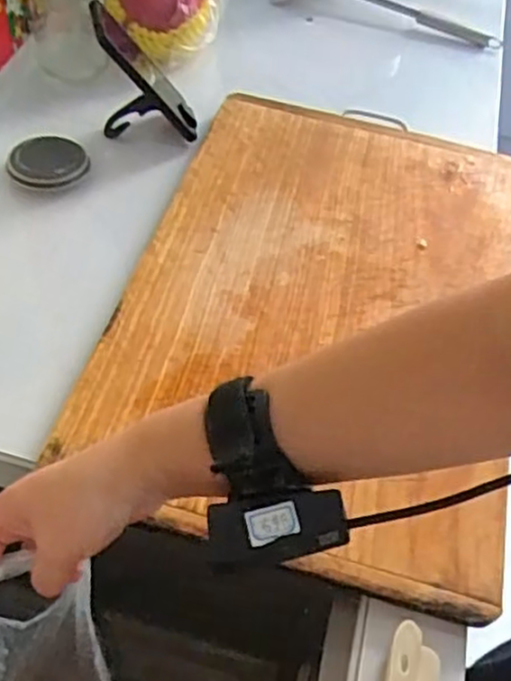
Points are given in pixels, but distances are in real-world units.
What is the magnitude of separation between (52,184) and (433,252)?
1.262ft

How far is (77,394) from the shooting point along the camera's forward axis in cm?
55.1

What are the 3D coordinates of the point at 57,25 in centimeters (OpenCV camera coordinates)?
(-22.7, -36.1, 79.9)

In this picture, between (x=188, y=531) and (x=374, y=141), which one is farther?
(x=374, y=141)

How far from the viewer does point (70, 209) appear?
2.336ft

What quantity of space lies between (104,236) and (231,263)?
6.27 inches

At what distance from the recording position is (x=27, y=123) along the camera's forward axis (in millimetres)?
786

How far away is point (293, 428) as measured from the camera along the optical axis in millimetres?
360

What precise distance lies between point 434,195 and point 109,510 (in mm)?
522

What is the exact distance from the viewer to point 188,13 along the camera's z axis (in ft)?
2.740

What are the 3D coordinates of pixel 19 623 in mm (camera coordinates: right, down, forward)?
(-152, 182, 450)

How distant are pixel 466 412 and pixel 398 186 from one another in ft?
1.498

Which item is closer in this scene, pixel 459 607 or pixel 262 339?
pixel 459 607

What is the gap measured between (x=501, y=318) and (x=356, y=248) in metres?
0.373

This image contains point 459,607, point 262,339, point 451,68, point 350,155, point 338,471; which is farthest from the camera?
point 451,68

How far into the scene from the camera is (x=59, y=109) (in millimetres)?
807

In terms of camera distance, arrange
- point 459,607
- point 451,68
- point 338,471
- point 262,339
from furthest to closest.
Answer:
1. point 451,68
2. point 262,339
3. point 459,607
4. point 338,471

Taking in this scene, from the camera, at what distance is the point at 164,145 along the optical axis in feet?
2.584

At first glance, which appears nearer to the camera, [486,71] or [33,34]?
[33,34]

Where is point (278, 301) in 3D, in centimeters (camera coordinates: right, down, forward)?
(2.0, -3.6, 63.6)

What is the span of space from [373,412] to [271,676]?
39.9 centimetres

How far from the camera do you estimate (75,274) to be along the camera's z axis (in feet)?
2.370

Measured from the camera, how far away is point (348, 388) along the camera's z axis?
0.348 m
